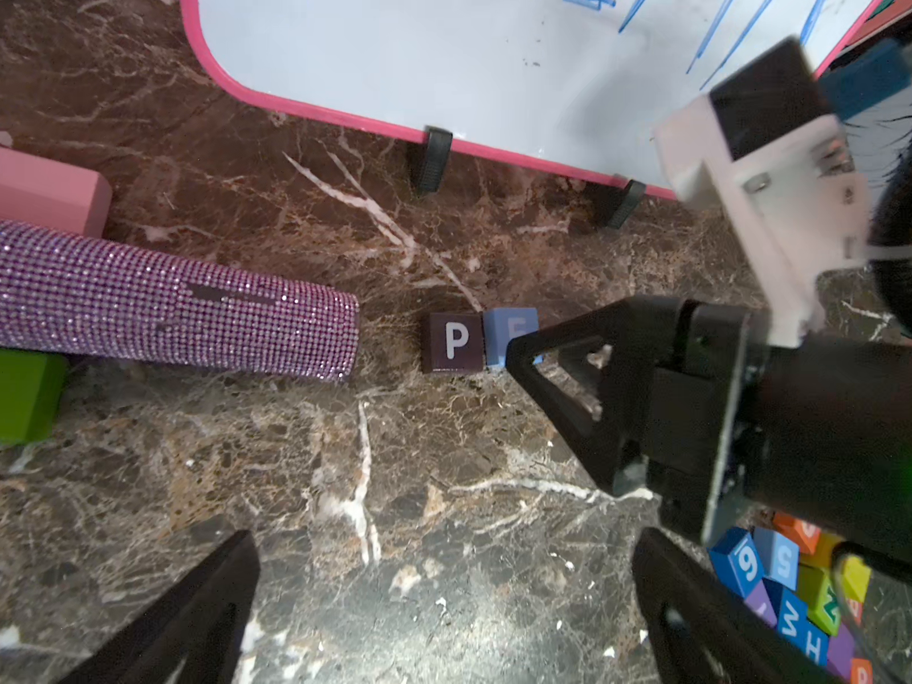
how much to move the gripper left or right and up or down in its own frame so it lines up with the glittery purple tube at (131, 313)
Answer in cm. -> Left 10.4 cm / up 3.5 cm
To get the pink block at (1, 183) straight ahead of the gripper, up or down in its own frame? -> Up
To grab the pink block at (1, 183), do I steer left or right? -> Left
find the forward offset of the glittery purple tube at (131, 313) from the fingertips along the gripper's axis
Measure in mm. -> 55 mm
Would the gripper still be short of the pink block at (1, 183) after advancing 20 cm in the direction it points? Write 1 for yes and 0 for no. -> 0
